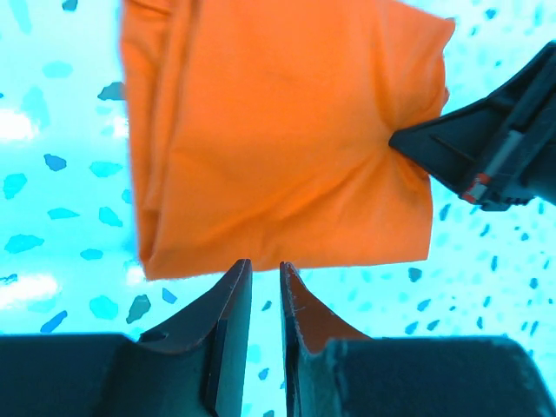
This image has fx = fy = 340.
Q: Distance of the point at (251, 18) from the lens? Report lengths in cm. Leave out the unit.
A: 21.1
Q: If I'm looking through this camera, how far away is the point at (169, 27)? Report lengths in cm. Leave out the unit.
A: 19.7
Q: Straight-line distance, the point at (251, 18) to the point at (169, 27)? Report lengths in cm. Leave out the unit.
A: 5.0
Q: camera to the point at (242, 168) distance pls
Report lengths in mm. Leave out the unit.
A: 220
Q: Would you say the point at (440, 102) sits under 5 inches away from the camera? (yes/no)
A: No.
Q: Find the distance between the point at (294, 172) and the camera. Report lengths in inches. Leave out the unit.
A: 9.4
